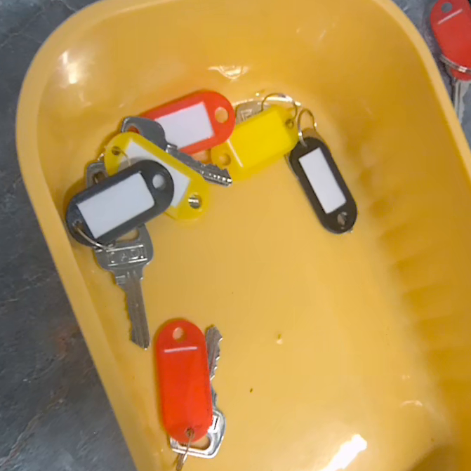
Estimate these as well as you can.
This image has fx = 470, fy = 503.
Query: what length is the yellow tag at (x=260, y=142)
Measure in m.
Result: 0.043 m.
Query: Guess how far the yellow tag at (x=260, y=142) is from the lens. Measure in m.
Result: 0.228 m.
